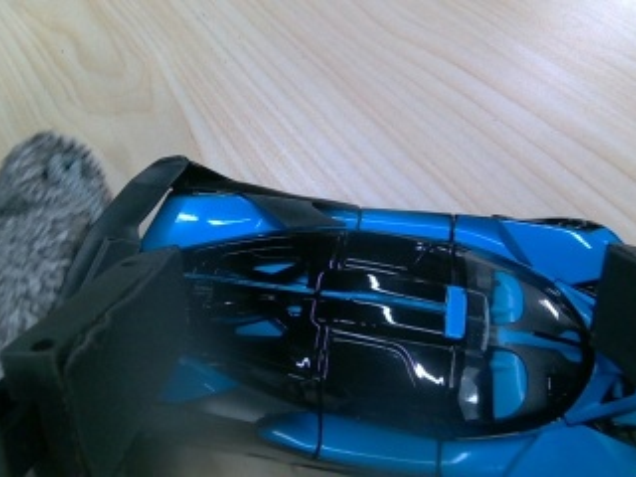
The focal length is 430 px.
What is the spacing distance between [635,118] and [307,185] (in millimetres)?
124

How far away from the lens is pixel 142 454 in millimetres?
101

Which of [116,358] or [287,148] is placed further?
[287,148]

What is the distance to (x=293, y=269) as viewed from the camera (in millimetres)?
100

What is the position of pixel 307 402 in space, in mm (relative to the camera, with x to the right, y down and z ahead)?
(-2, 34, 90)

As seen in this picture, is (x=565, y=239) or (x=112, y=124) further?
(x=112, y=124)

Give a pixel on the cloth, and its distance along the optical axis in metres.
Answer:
(0,239), 0.121 metres

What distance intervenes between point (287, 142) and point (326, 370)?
0.329ft

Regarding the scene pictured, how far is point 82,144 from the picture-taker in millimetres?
178

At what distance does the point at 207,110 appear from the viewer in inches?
7.07

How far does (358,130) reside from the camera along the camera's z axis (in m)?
0.16

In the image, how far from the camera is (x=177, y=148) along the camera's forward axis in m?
0.17

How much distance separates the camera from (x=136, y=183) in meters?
0.12

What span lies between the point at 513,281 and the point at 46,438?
3.65 inches

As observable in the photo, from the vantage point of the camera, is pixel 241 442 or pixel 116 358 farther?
pixel 241 442

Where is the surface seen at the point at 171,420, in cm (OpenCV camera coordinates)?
(-2.9, 3.6, 8.9)

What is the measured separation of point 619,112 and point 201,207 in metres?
0.15

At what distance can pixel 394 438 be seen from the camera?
3.41 inches
